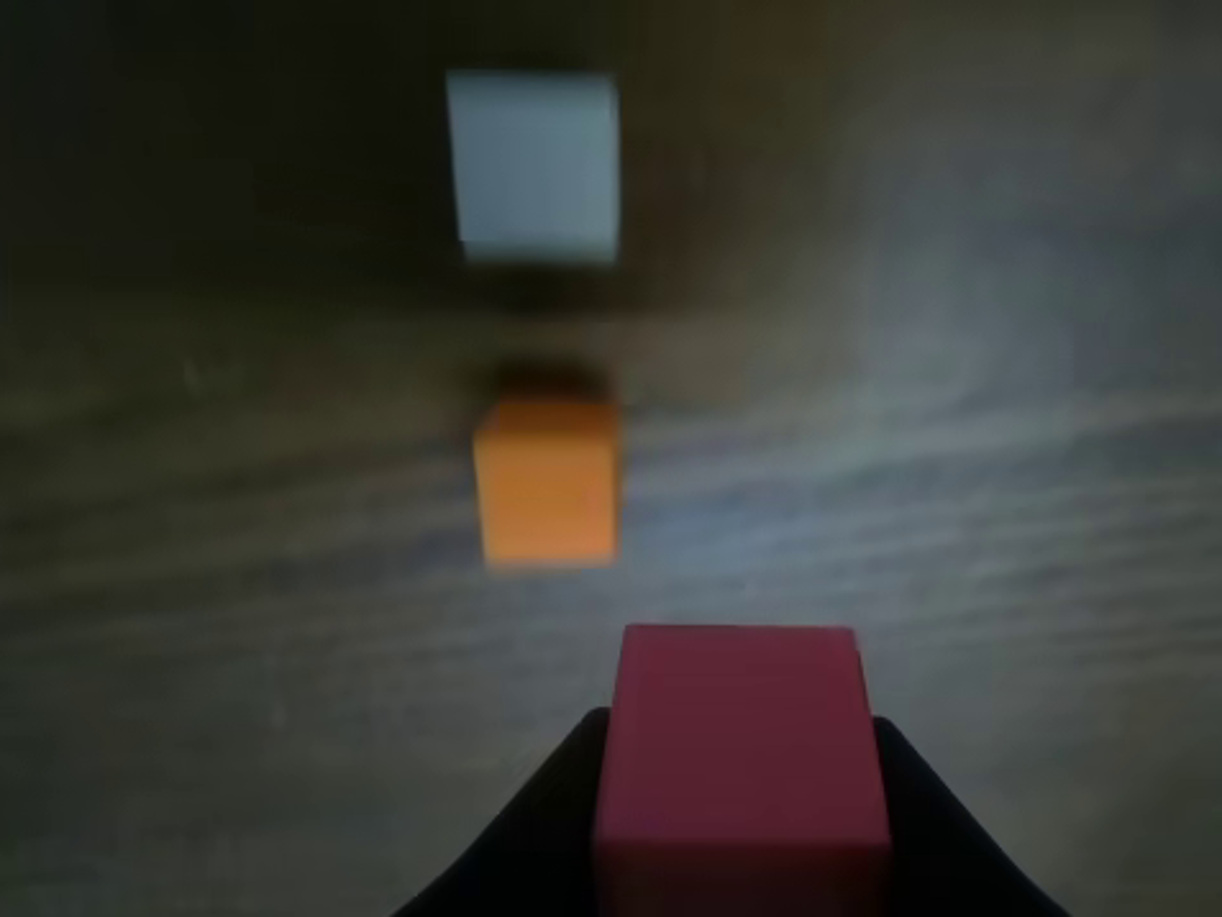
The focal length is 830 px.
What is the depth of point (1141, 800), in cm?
24.1
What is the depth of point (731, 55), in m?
0.157
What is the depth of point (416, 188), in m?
0.161
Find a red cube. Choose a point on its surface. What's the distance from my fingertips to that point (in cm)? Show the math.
Where the fingertips would meet: at (729, 765), depth ≈ 9.6 cm
Red cube: at (741, 810), depth ≈ 7.2 cm
Forward = object depth - fingertip depth = 7.2 - 9.6 = -2.4 cm
Right of the fingertips ≈ 0.1 cm
Down from the fingertips ≈ -0.5 cm
Distance = sqrt(forward^2 + right^2 + down^2) = sqrt((-2.4)^2 + 0.1^2 + (-0.5)^2) = 2.5 cm
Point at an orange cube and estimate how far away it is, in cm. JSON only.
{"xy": [549, 439], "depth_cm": 15.8}
